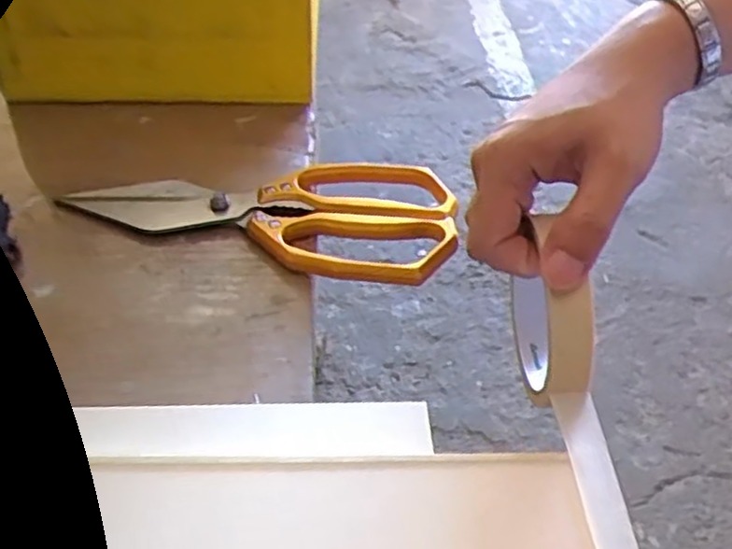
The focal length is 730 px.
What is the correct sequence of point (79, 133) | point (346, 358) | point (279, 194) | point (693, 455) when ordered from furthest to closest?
1. point (346, 358)
2. point (693, 455)
3. point (79, 133)
4. point (279, 194)

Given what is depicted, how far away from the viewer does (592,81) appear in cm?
33.0

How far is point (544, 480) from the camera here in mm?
296

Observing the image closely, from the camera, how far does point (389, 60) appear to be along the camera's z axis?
224.9cm

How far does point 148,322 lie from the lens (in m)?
0.368

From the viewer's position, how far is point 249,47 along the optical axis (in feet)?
1.615

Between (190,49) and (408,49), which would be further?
(408,49)

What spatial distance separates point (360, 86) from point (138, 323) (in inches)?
72.42

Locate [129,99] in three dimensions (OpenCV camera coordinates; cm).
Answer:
(-16.6, -12.3, 51.5)

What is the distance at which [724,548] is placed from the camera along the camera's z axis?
1.115 m

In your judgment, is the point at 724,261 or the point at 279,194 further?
the point at 724,261

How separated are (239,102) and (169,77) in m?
0.050

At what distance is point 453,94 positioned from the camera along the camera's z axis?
2.087 meters

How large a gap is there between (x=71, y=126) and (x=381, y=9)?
7.481 ft

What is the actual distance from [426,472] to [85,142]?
32.8cm

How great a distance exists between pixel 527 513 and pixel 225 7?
360mm

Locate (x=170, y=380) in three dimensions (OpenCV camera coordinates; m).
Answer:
(-0.090, 0.049, 0.338)

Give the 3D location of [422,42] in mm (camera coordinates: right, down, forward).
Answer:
(179, -735, 2325)

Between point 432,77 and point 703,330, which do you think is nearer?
point 703,330

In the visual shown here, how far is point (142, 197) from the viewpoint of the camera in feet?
1.413

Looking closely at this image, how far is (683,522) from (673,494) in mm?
47

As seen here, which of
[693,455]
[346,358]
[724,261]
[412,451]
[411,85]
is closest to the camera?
[412,451]

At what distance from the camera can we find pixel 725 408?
4.263ft
